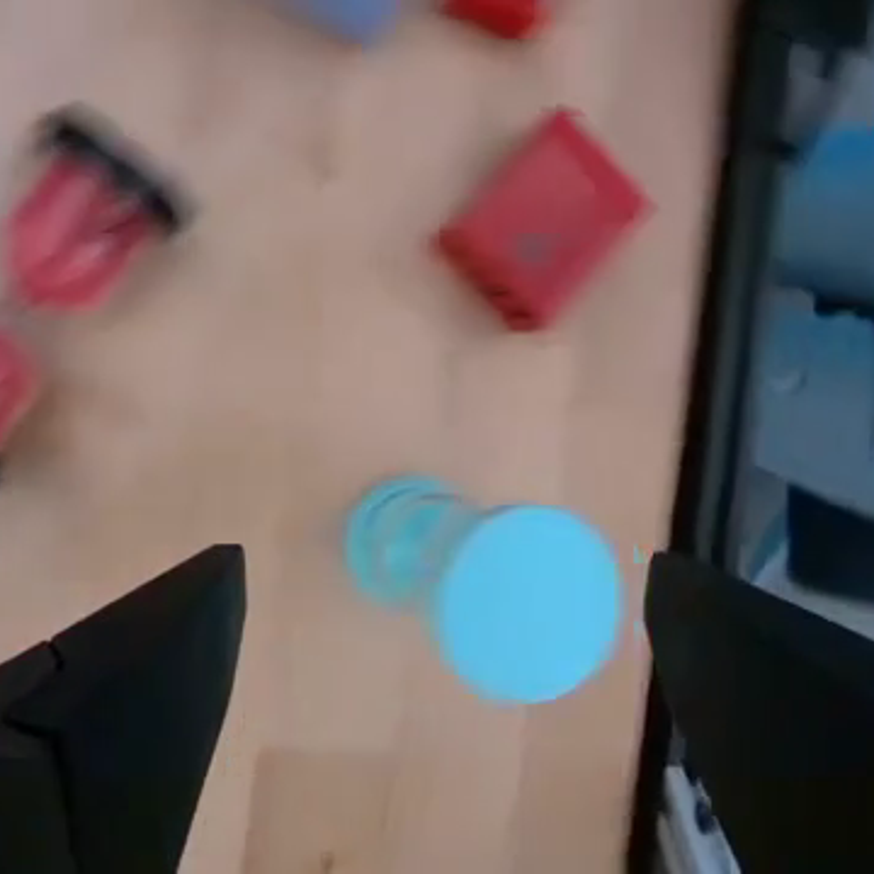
Planning a pinch grasp on the red block: how wide is it?
Roughly 0.059 m.
For this image, determine the depth of the cyan-capped hourglass.
Roughly 0.168 m.
In this picture, how far from the camera is the red block?
Roughly 0.244 m.
